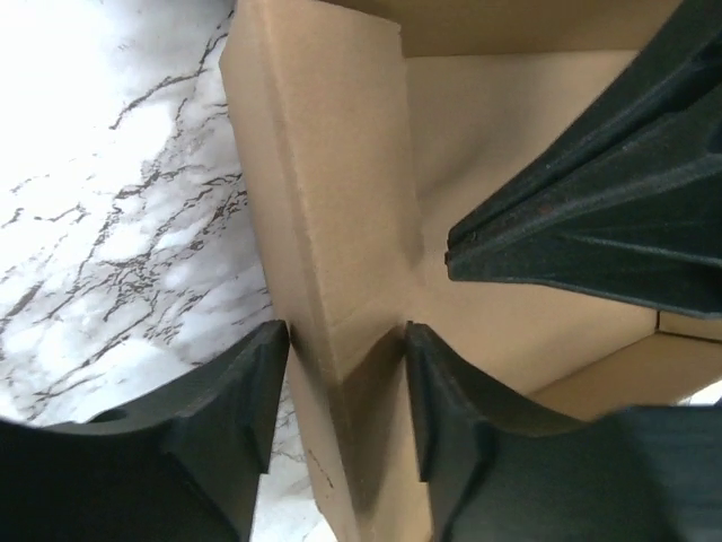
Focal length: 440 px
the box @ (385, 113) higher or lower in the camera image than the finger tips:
higher
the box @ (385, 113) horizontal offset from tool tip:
right by 0.013 metres
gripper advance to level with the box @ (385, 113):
0.039 metres
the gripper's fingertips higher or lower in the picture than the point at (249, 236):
lower
